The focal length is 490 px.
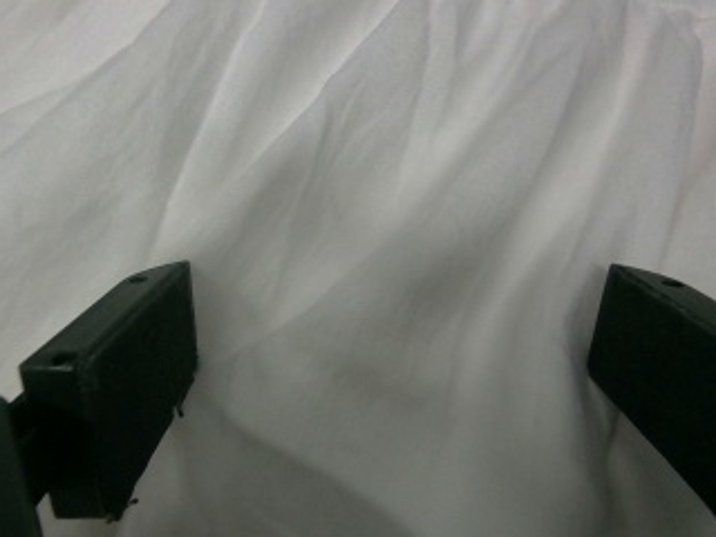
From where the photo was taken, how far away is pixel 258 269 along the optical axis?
0.415 feet

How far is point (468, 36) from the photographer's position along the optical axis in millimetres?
153

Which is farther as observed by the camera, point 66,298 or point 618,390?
point 66,298

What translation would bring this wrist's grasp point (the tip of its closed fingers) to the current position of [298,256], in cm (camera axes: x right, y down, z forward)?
(-2.1, -1.0, 1.5)

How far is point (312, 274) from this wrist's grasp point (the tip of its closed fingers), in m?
0.022

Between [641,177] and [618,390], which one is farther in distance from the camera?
[641,177]

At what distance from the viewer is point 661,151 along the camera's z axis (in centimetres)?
13.6

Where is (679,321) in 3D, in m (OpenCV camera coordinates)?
(0.050, 0.008, 0.077)

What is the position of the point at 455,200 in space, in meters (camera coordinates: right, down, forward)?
(0.026, -0.018, 0.131)

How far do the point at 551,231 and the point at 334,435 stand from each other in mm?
76

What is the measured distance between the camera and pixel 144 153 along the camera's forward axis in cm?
13.7

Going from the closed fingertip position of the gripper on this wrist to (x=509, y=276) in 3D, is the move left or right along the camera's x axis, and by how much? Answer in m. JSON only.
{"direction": "right", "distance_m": 0.033}

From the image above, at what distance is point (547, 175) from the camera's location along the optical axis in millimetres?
135

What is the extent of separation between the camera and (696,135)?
0.136 m

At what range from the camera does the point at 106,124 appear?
139 millimetres

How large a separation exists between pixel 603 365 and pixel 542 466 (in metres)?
0.029

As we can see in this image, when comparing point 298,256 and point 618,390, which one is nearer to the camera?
point 618,390

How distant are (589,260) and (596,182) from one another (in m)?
0.024

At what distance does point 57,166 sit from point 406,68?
0.344 feet

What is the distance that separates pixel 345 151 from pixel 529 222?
0.054m

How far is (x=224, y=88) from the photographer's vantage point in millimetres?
144

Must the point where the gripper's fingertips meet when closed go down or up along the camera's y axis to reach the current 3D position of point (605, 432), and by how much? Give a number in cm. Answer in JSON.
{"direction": "down", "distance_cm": 2.6}

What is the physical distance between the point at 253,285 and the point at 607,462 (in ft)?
0.288

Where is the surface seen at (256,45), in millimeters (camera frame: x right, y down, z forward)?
(-32, -69, 149)

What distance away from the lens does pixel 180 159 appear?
13.7 centimetres
